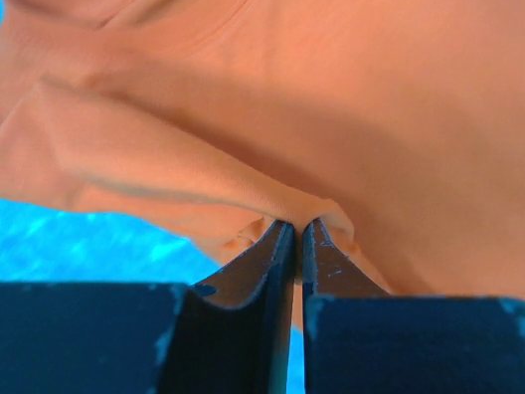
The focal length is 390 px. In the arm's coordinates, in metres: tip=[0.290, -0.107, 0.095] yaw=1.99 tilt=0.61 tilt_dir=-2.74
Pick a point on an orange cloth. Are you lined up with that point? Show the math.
Orange cloth: pixel (423, 91)
Where the gripper would land, going straight down: (306, 165)
Error right in the picture ≈ 0.066 m
Error up in the picture ≈ 0.044 m
Picture right, in the arm's axes = (cos(yaw), sin(yaw)) = (cos(1.99), sin(1.99)) = (-0.407, 0.913)
Picture up, in the arm's axes = (-sin(yaw), cos(yaw)) = (-0.913, -0.407)
Move = error right * picture right + error up * picture up = 0.066 * (-0.407, 0.913) + 0.044 * (-0.913, -0.407) = (-0.067, 0.042) m
Goal = tip + move = (0.290, -0.107) + (-0.067, 0.042) = (0.223, -0.065) m
Distance to move = sqrt((-0.067)^2 + 0.042^2) = 0.079 m
Lined up (within 0.02 m)? 0.079 >= 0.02, so no
